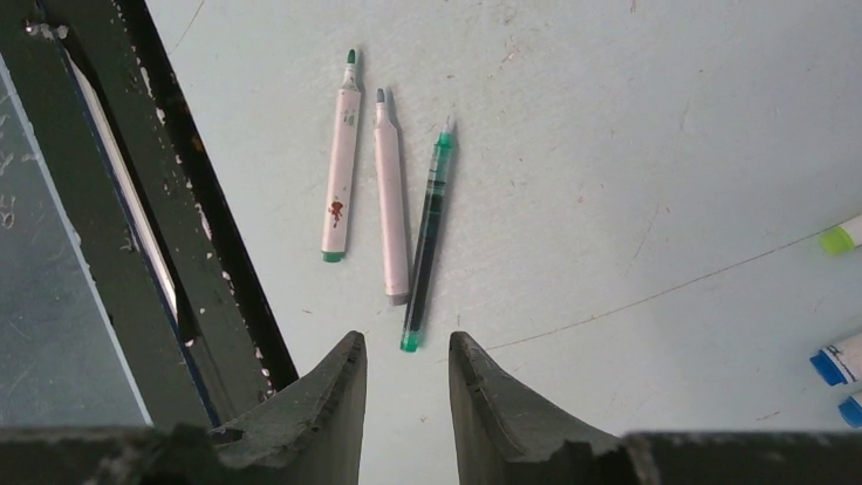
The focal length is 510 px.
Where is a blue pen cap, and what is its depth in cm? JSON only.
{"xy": [826, 368], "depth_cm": 19.8}
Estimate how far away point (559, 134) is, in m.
0.233
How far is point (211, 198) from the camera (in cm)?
33.2
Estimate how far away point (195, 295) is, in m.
0.338
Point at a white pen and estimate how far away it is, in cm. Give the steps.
Location: (347, 106)
Edge pixels: (332, 261), (353, 50)
Apparent span = sqrt((353 - 332)**2 + (261 - 50)**2) = 212 px
Real span ~ 11.1 cm
Depth = focal length * real span / apparent span = 510 * 11.1 / 212 = 26.7 cm
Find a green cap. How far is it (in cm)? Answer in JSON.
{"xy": [836, 243], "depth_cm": 19.3}
